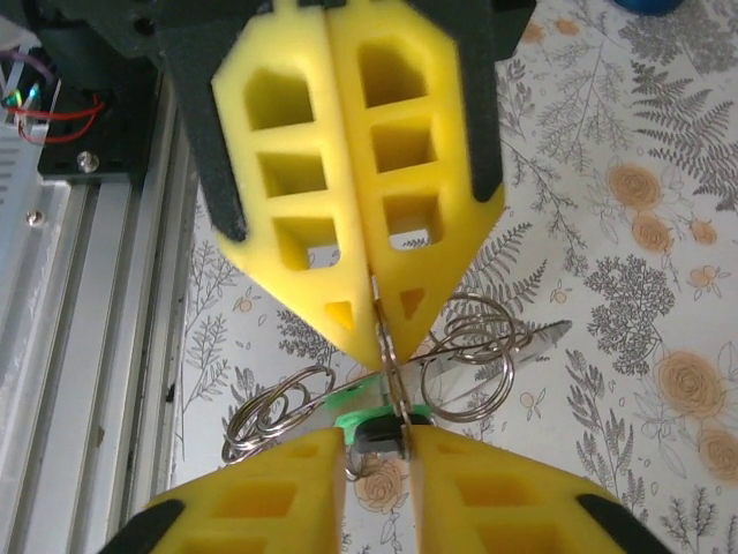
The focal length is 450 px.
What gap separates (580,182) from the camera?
335mm

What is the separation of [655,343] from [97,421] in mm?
339

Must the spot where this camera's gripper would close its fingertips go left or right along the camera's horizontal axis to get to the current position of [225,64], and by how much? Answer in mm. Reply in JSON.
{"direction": "left", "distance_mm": 25}

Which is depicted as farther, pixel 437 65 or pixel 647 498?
pixel 647 498

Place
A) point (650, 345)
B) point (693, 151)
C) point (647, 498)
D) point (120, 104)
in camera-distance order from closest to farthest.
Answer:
point (647, 498), point (650, 345), point (120, 104), point (693, 151)

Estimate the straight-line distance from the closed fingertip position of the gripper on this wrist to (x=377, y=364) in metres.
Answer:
0.02

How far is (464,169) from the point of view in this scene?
77mm

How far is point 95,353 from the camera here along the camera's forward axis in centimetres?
26.5

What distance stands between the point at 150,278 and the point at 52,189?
10.1cm

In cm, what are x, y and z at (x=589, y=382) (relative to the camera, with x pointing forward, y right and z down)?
(27.2, 13.2, 6.4)

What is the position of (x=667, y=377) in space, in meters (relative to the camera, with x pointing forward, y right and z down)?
(0.275, 0.182, 0.063)

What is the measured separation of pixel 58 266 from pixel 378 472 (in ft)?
0.78

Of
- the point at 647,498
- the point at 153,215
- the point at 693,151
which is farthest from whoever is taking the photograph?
the point at 693,151

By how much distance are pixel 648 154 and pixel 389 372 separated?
35.8 cm

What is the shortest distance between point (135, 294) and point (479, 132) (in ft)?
0.88

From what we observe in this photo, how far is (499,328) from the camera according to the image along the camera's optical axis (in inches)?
11.08

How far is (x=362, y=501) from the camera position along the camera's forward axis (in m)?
0.24

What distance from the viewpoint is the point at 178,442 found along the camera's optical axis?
0.25 m

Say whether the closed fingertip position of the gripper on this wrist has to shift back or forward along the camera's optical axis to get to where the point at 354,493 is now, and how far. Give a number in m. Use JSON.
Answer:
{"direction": "forward", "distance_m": 0.148}

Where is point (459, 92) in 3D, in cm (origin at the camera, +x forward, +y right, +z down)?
(7.3, 1.4, -3.0)

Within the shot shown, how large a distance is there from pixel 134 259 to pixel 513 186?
26.8 cm

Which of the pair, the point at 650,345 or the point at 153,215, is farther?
the point at 153,215

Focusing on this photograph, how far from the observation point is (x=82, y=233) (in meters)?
0.30

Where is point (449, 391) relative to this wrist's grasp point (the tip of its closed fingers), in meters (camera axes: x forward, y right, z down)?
(0.172, 0.044, 0.032)

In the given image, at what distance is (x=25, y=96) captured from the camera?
33.9cm

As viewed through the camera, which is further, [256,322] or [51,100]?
[51,100]

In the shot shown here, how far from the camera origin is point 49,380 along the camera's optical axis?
0.844 feet
